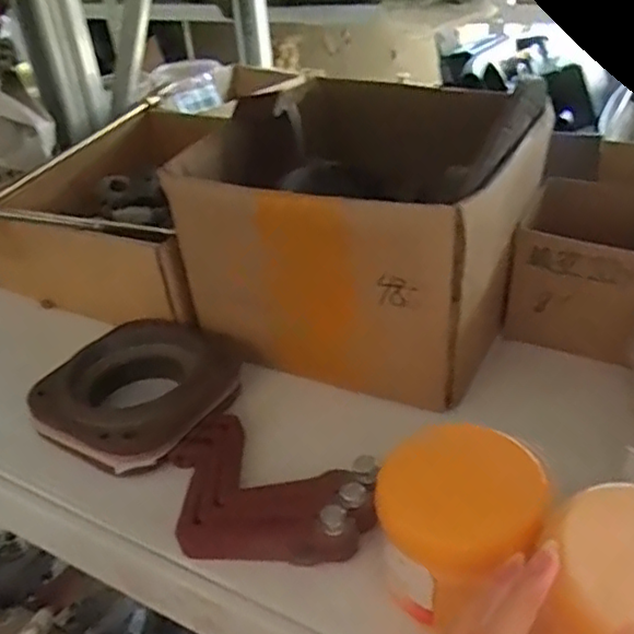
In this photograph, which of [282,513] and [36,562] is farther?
[36,562]

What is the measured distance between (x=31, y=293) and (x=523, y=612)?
642 millimetres

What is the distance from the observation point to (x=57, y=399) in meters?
0.47

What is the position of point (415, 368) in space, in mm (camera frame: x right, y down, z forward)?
(69, 36, 460)

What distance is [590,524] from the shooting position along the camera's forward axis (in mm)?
285

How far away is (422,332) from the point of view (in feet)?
1.45

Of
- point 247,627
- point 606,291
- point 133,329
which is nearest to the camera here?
point 247,627

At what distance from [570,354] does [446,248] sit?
0.18 meters

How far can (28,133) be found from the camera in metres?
0.72

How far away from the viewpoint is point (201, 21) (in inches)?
78.83

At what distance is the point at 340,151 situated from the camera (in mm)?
583

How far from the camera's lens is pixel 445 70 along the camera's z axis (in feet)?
2.52

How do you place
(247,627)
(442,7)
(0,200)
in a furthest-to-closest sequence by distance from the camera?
(442,7), (0,200), (247,627)

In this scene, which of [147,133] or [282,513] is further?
[147,133]

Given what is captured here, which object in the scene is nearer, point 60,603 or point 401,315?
point 401,315

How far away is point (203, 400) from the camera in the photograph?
471mm

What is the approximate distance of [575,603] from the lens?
0.27 metres

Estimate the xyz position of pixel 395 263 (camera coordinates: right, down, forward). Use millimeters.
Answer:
(50, -34, 415)

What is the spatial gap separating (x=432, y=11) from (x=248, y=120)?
126.7 cm

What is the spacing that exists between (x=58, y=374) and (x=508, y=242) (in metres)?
0.35

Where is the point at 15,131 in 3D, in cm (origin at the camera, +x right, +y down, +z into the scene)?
(-33.5, -20.6, 72.9)

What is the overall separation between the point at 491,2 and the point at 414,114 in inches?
45.77

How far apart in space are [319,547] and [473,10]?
58.57 inches
